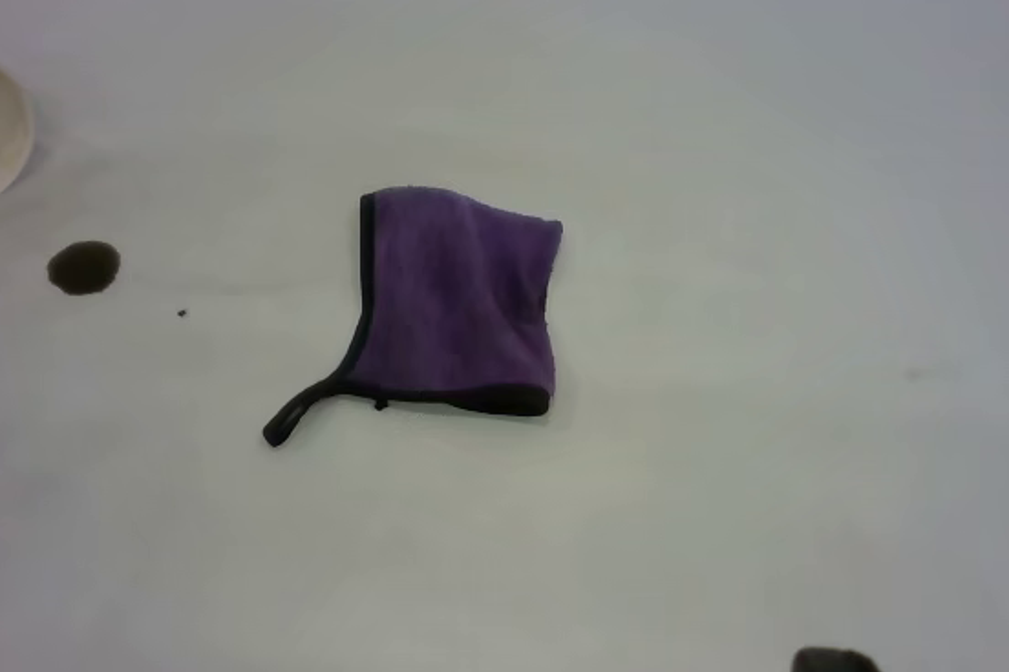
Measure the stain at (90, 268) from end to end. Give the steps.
Real size ≈ 3.6 cm
Opposite edges: (48, 268), (117, 268)
Apparent size = 117 - 48 = 69 px
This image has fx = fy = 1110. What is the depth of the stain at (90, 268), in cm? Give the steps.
Depth = focal length * real size / apparent size = 1110 * 3.6 / 69 = 57.9 cm
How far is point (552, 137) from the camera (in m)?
0.647
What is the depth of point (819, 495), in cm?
52.7
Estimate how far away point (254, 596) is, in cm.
49.3
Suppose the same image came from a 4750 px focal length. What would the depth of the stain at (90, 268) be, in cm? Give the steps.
Depth = focal length * real size / apparent size = 4750 * 3.6 / 69 = 247.8 cm
